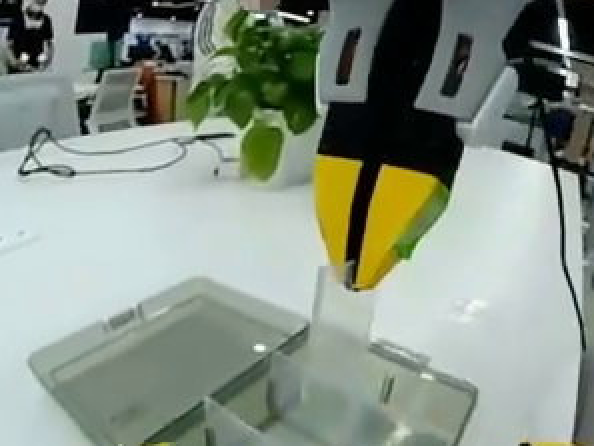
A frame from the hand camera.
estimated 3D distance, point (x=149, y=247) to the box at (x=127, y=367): 9.1 inches
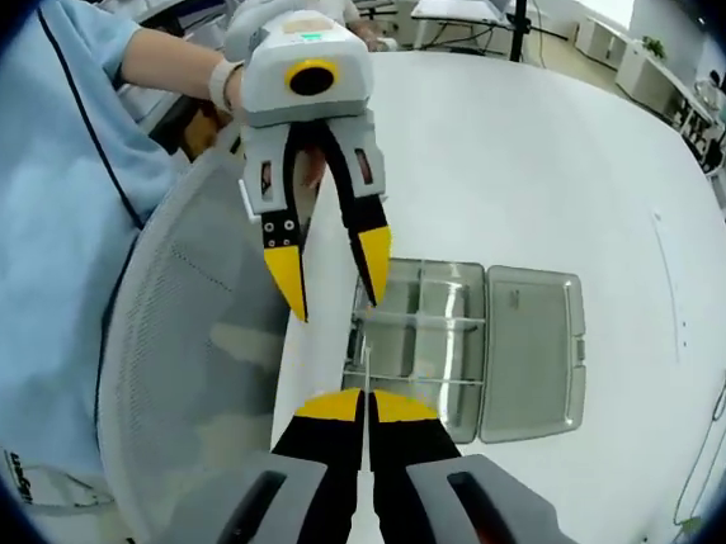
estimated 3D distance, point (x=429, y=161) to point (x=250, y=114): 10.8 inches
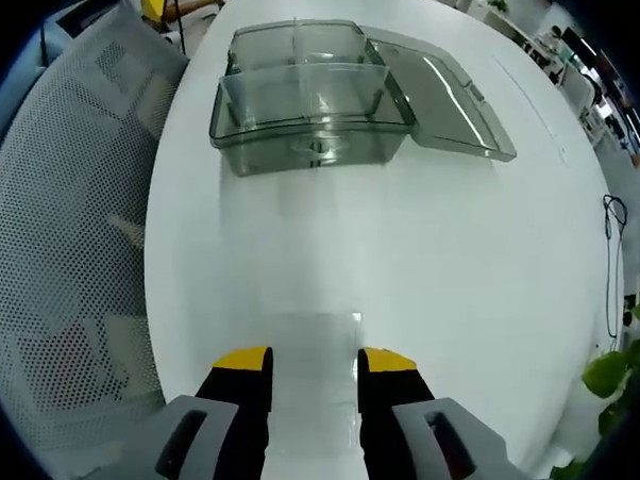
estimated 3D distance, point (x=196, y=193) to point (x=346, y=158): 4.3 inches
